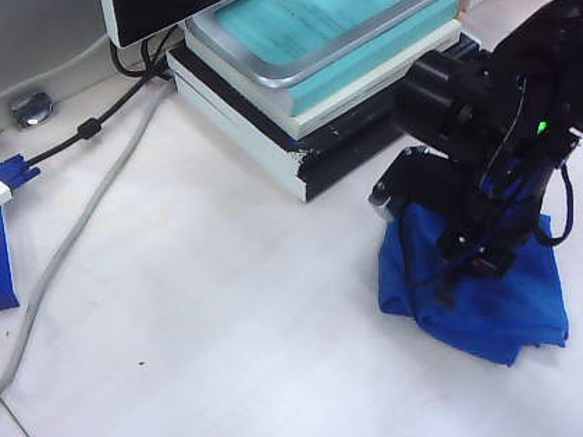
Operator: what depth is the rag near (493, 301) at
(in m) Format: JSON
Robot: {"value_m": 0.551}
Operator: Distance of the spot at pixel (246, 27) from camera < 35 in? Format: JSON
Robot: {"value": true}
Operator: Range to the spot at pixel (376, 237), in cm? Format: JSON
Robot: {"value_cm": 62.3}
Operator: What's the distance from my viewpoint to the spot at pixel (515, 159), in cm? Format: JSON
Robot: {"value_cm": 40.2}
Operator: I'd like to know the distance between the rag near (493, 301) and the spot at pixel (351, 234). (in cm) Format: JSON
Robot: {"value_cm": 14.8}
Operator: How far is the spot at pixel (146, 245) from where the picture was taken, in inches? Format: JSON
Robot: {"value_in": 23.5}
